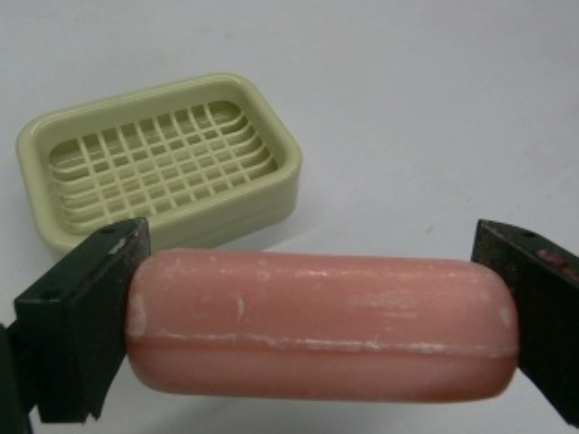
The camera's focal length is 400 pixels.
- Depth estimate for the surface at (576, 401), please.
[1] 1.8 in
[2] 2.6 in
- [2] 2.6 in
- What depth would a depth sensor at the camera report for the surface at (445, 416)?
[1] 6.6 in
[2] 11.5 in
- [1] 6.6 in
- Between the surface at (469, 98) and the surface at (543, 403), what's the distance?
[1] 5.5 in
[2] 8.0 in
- [2] 8.0 in
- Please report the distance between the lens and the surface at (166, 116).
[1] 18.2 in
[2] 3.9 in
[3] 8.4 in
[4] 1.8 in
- [3] 8.4 in
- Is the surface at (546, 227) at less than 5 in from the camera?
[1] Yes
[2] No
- [2] No
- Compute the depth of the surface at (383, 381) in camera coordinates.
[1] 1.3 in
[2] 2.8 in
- [2] 2.8 in
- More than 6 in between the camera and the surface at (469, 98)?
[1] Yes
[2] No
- [1] Yes
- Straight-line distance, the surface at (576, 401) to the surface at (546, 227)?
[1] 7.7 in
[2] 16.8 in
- [1] 7.7 in
